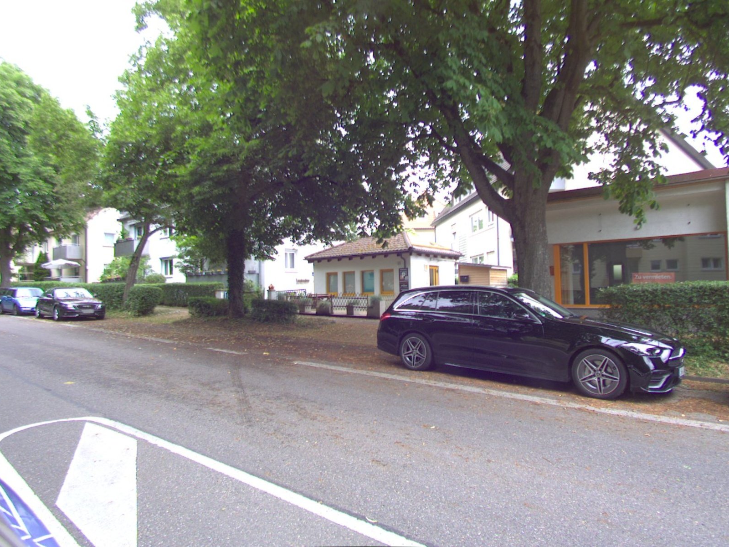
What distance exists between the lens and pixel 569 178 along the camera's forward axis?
9.55m

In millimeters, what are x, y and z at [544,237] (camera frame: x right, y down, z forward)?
(3683, -714, 9273)

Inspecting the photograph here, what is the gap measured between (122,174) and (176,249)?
51.9 feet

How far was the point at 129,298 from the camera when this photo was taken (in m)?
21.2

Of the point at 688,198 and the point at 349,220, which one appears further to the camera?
the point at 349,220

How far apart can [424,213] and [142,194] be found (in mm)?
8635

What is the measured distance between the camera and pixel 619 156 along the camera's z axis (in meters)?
9.53

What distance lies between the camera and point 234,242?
15912 mm

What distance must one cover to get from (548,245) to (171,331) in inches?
471

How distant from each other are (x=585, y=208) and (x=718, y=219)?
10.3 ft

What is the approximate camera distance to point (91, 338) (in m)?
12.8

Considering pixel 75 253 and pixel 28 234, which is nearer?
pixel 28 234

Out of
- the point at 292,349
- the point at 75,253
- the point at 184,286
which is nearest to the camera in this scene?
the point at 292,349

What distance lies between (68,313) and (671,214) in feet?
71.1

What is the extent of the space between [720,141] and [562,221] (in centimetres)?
688

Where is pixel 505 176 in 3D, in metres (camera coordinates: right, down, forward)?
(3.33, -2.22, 10.71)

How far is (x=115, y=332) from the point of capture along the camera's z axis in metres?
14.7

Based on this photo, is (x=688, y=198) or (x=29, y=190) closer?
(x=688, y=198)

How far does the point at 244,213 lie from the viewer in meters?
14.2

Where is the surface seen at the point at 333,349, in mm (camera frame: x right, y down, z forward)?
(-714, 1723, 10656)

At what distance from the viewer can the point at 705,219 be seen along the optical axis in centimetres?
1182

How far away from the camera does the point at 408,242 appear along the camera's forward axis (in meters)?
20.6

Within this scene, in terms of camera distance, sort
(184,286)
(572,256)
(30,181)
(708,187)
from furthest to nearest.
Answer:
(30,181)
(184,286)
(572,256)
(708,187)
